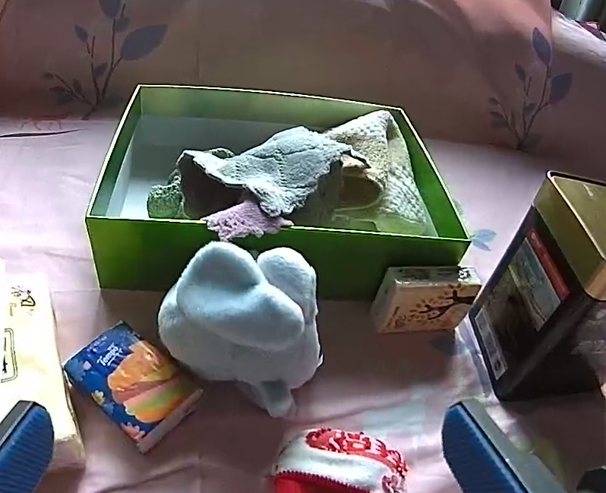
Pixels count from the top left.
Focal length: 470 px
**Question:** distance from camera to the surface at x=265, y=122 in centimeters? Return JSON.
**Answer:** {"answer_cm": 46}

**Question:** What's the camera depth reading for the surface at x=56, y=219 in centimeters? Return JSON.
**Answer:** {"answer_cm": 36}

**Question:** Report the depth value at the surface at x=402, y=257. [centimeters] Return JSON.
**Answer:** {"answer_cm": 33}

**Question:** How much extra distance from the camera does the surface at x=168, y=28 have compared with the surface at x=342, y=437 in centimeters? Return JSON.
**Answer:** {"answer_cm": 27}

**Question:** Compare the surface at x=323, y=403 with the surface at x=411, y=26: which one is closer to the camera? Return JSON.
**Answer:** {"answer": "surface at x=323, y=403"}

